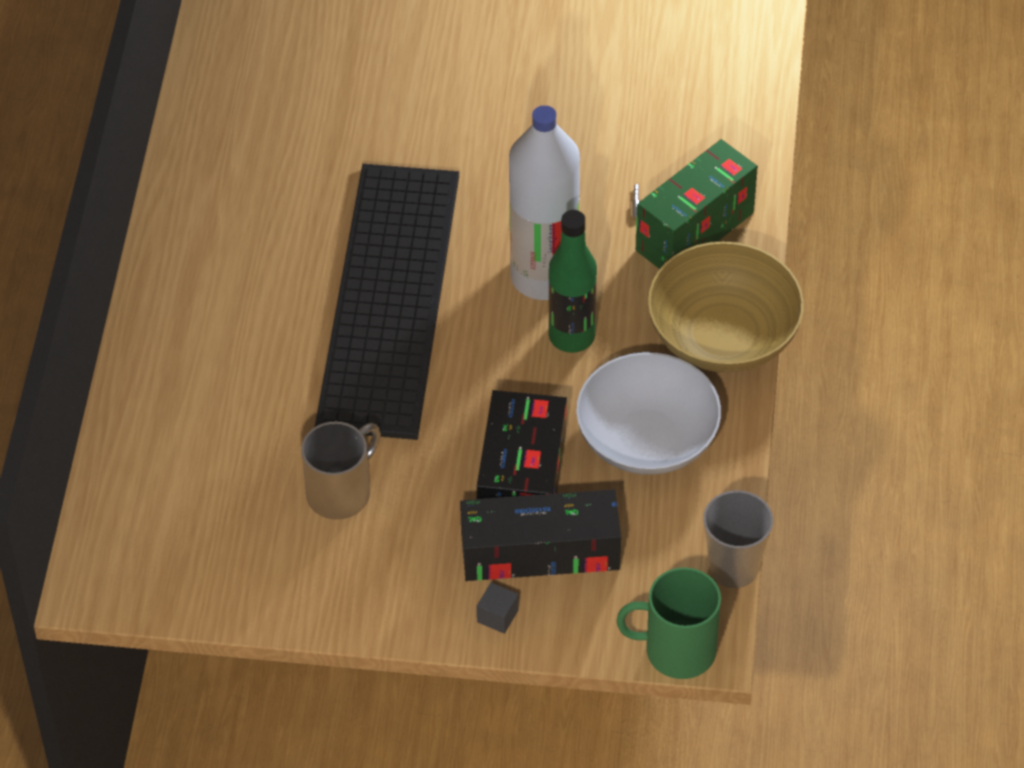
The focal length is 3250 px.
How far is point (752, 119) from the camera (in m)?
4.37
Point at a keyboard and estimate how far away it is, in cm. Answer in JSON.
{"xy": [389, 300], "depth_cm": 417.1}
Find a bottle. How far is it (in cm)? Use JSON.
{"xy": [540, 199], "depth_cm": 403.0}
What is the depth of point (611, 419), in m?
4.07
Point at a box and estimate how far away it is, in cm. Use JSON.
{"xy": [696, 204], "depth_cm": 415.9}
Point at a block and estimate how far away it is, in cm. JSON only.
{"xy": [497, 608], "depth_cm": 386.6}
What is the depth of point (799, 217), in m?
5.16
